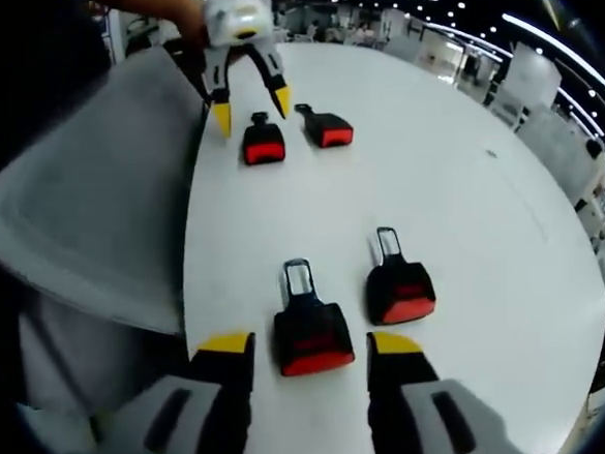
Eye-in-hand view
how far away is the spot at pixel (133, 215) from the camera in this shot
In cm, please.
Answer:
Depth: 15.7 centimeters.
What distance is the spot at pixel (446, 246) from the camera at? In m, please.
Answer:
Close to 0.203 meters.
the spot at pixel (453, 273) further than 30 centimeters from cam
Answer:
no
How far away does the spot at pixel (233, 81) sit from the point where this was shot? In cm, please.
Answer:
50.4 centimeters from the camera.
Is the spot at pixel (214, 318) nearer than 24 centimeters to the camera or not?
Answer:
yes
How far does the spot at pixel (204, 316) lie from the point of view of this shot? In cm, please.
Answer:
Close to 15.4 centimeters.
